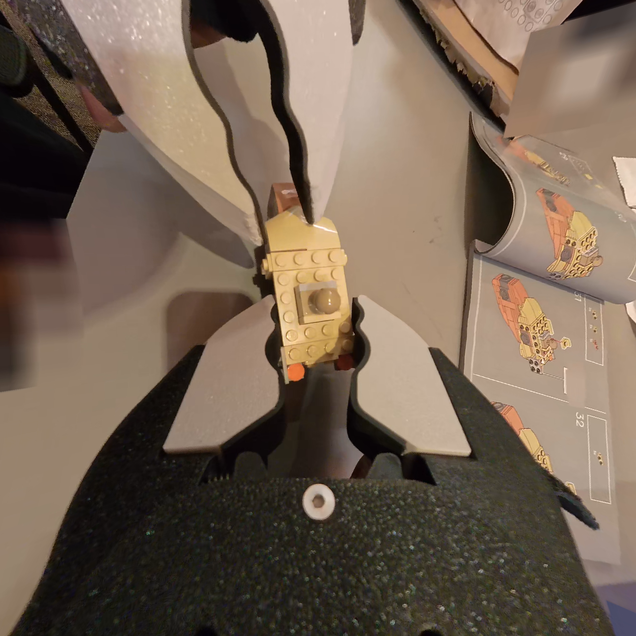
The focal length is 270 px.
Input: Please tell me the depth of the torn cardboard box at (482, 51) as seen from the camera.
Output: ~0.261 metres
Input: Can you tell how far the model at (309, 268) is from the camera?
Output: ~0.117 metres
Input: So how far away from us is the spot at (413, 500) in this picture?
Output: ~0.050 metres
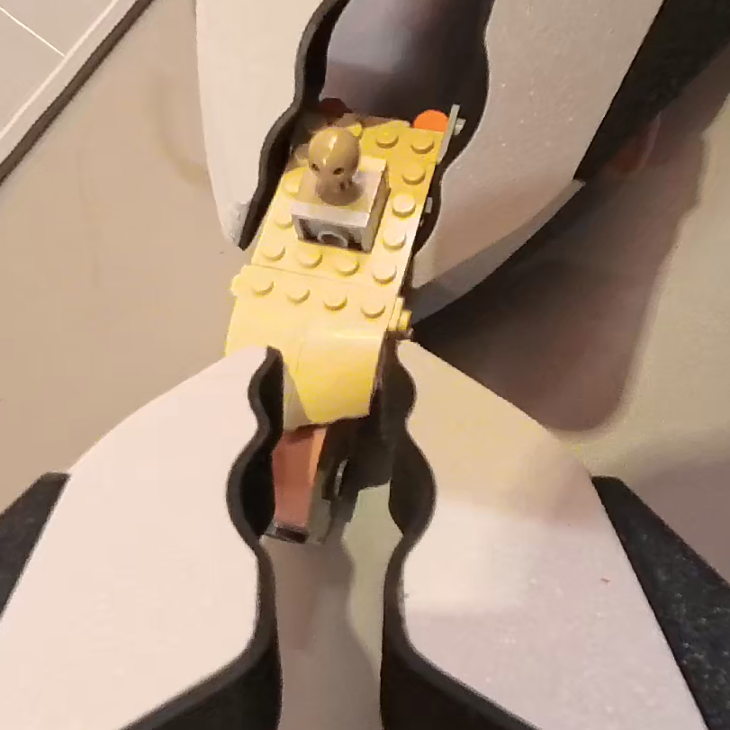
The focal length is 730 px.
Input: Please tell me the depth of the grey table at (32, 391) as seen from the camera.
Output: ~0.207 metres
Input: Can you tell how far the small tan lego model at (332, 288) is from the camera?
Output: ~0.147 metres
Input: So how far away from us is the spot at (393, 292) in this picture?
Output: ~0.149 metres
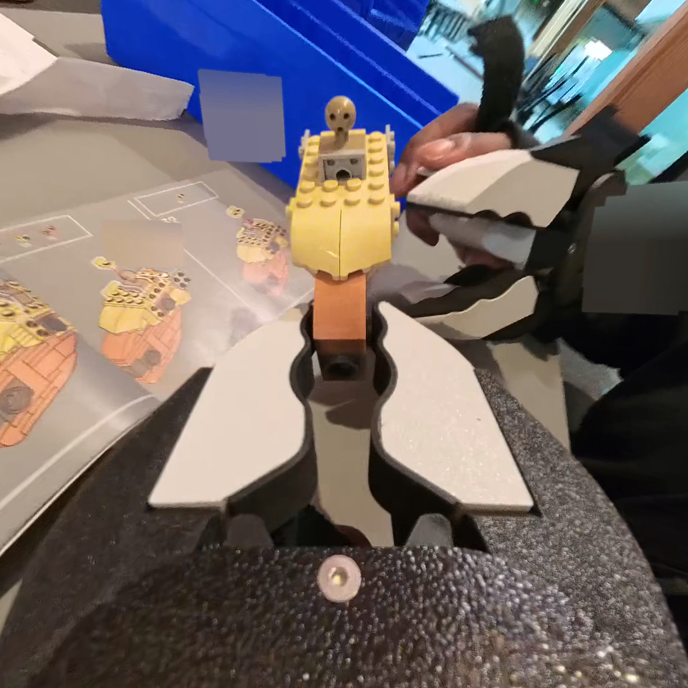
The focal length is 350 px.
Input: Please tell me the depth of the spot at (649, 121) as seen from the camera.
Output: ~1.238 metres
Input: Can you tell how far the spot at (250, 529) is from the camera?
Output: ~0.059 metres
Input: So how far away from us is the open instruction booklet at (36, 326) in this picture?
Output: ~0.123 metres
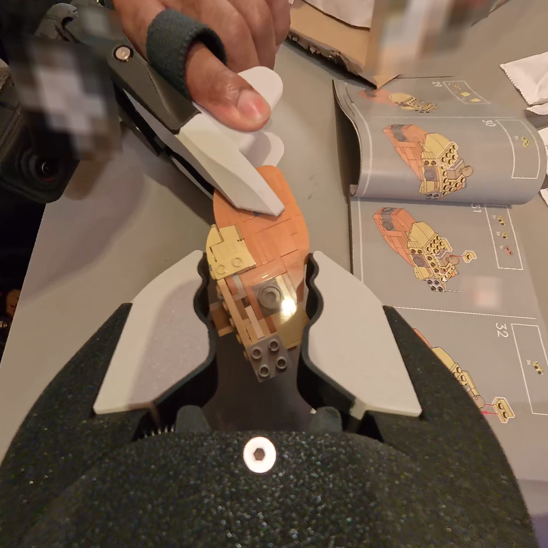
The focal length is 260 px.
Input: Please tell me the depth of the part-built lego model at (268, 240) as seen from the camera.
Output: ~0.130 metres
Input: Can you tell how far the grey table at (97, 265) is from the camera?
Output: ~0.196 metres
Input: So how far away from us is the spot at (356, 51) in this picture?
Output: ~0.285 metres
